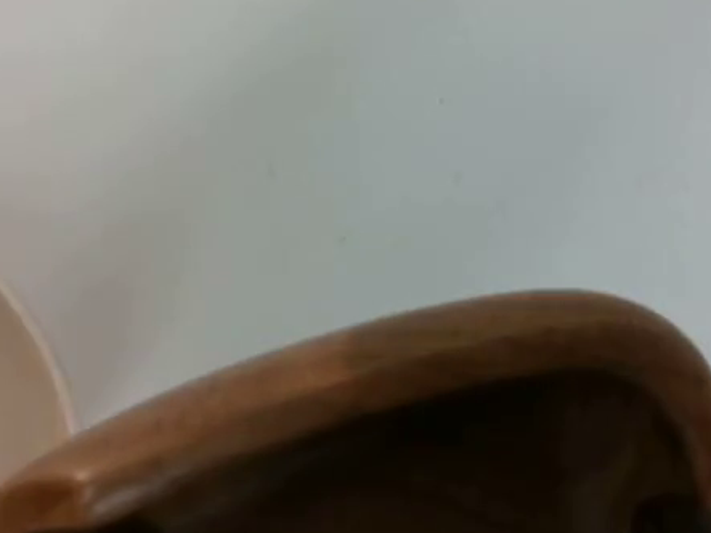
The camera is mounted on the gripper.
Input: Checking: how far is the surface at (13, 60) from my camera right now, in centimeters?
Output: It's roughly 39.5 centimeters from the lens.
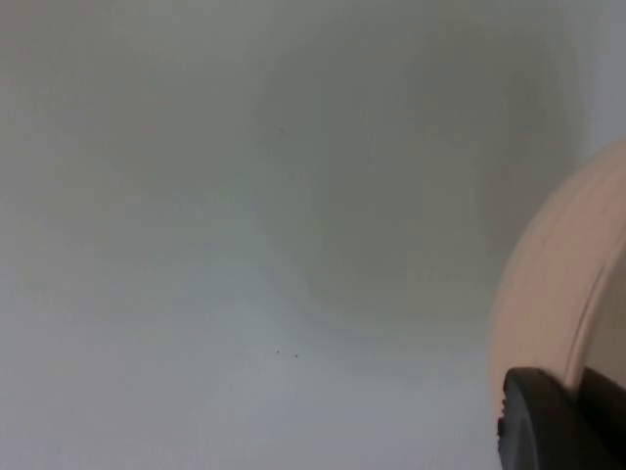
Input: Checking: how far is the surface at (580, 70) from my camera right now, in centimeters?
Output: It's roughly 26.6 centimeters from the lens.
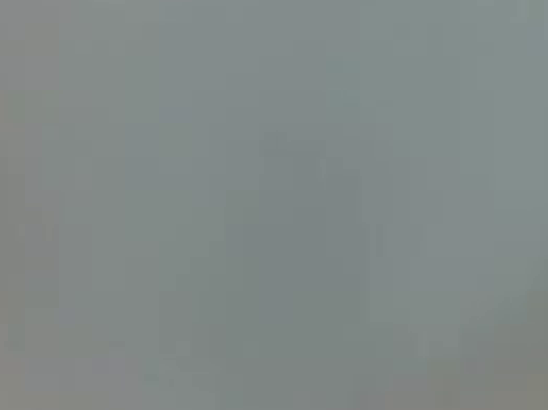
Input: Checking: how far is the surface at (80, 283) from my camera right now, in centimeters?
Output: It's roughly 30.7 centimeters from the lens.
